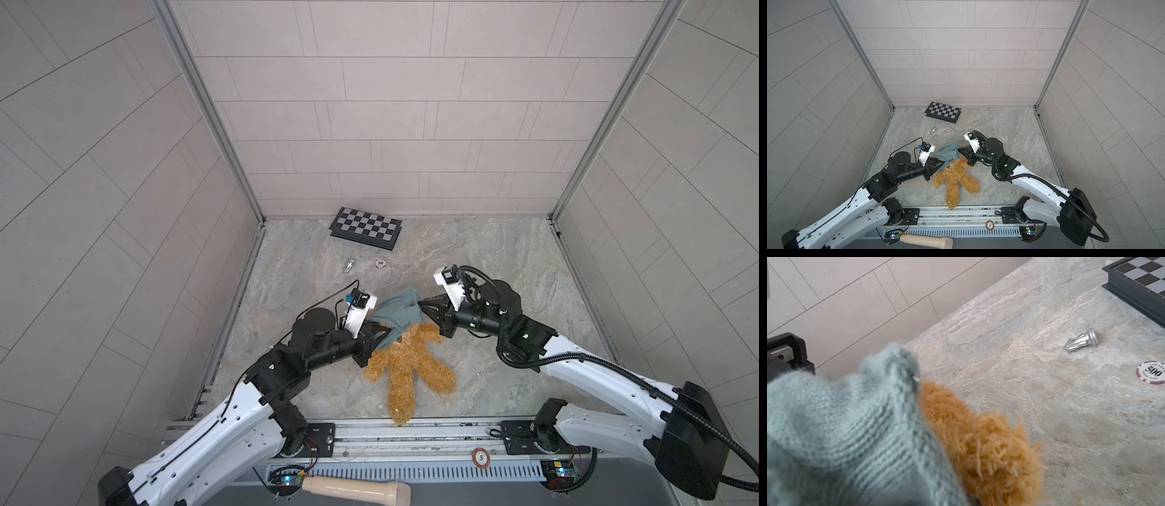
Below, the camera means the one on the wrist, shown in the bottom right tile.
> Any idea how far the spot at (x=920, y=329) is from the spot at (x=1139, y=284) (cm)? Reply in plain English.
~52.0 cm
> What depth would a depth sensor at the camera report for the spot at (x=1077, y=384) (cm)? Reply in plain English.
I'd say 40.4 cm.
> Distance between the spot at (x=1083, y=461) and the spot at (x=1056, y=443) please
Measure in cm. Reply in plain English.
roughly 3.8 cm
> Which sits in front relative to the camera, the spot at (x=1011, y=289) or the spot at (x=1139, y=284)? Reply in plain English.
The closer one is the spot at (x=1139, y=284).
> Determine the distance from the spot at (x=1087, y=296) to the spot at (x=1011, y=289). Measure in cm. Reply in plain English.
Approximately 18.8 cm.
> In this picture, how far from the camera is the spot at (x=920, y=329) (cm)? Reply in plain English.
Its depth is about 73.2 cm.
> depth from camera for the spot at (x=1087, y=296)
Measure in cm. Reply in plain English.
52.8 cm, roughly.
